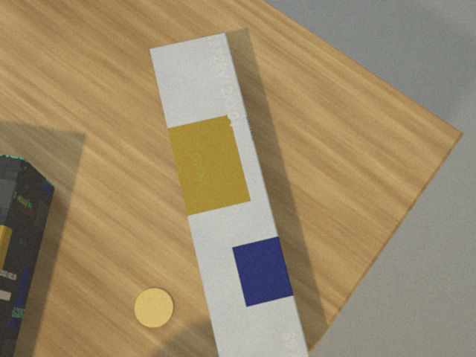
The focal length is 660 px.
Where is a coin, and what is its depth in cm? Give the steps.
Pixel: (153, 308)
Edge pixels: (153, 288), (153, 327)
Span in pixels = 327 - 288 = 39 px
True span ≈ 2.2 cm
Depth = focal length · true span / span in pixels = 660 · 2.2 / 39 = 37.2 cm
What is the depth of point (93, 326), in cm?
36.6
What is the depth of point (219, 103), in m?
0.360
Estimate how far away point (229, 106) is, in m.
0.360
